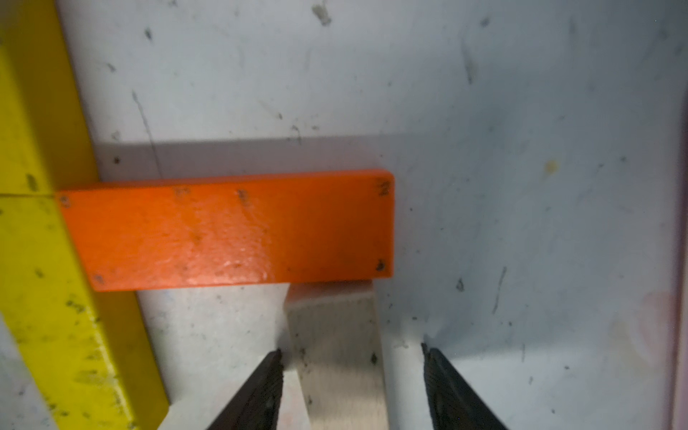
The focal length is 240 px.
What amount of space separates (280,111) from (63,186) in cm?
6.1

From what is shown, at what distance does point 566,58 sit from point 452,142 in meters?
0.035

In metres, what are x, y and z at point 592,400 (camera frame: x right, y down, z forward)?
(0.105, 0.071, 0.102)

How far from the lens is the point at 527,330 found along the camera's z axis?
92 millimetres

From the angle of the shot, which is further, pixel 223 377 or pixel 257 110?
pixel 223 377

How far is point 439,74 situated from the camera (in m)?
0.068

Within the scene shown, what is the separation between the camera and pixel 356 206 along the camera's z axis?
0.065 meters

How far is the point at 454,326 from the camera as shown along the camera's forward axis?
0.300 ft

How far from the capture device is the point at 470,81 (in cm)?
6.8

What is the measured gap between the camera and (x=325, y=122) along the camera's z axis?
71 millimetres

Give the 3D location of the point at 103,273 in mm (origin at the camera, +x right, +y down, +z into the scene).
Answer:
(-71, 14, 70)

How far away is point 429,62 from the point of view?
0.067 m

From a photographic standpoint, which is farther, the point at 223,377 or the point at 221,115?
the point at 223,377

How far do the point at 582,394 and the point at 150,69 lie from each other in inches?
7.47

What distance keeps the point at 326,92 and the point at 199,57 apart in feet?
0.115

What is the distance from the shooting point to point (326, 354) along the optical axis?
0.261 ft

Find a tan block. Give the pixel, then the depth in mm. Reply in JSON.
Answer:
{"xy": [335, 335], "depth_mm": 78}
